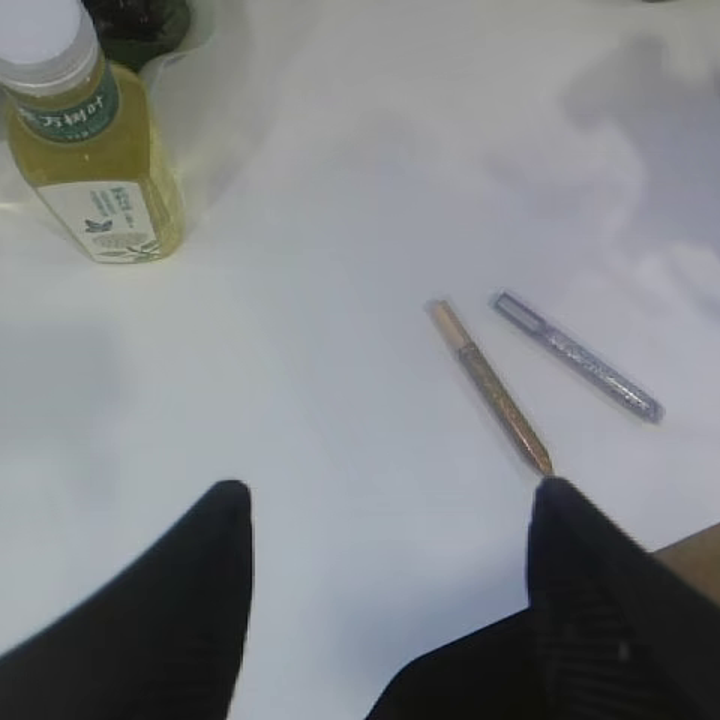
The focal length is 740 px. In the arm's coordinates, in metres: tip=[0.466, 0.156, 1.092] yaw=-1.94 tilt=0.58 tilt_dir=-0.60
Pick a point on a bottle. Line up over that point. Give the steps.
Bottle: at (83, 135)
Where the gripper would land: (299, 492)
Error right in the picture ~ -0.100 m
Error up in the picture ~ 0.145 m
Picture right, in the arm's axes = (cos(yaw), sin(yaw)) = (cos(-1.94), sin(-1.94)) = (-0.361, -0.933)
Picture up, in the arm's axes = (-sin(yaw), cos(yaw)) = (0.933, -0.361)
Move = error right * picture right + error up * picture up = -0.100 * (-0.361, -0.933) + 0.145 * (0.933, -0.361) = (0.171, 0.041) m
Target = tip + move = (0.466, 0.156) + (0.171, 0.041) = (0.637, 0.197) m
Distance to move = sqrt(0.171**2 + 0.041**2) = 0.176 m
Already lined up (within 0.02 m)? 0.176 >= 0.02, so no
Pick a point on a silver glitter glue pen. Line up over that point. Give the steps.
Silver glitter glue pen: at (585, 363)
Where the gripper would land: (299, 492)
Error right in the picture ~ 0.178 m
Error up in the picture ~ 0.082 m
Picture right, in the arm's axes = (cos(yaw), sin(yaw)) = (cos(-1.94), sin(-1.94)) = (-0.361, -0.933)
Picture up, in the arm's axes = (-sin(yaw), cos(yaw)) = (0.933, -0.361)
Move = error right * picture right + error up * picture up = 0.178 * (-0.361, -0.933) + 0.082 * (0.933, -0.361) = (0.012, -0.196) m
Target = tip + move = (0.466, 0.156) + (0.012, -0.196) = (0.478, -0.040) m
Distance to move = sqrt(0.012**2 + (-0.196)**2) = 0.196 m
Already lined up (within 0.02 m)? 0.196 >= 0.02, so no
